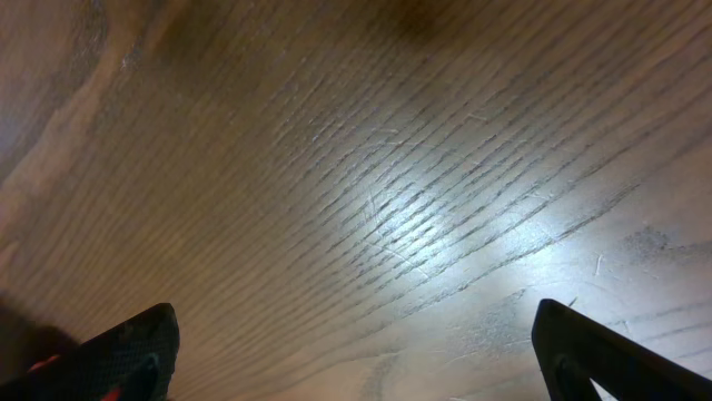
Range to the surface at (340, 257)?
Approximately 16.8 cm.

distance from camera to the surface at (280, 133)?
Approximately 14.3 cm.

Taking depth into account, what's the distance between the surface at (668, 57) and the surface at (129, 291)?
The distance is about 25.8 cm.

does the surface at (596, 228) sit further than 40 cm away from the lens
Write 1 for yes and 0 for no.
0

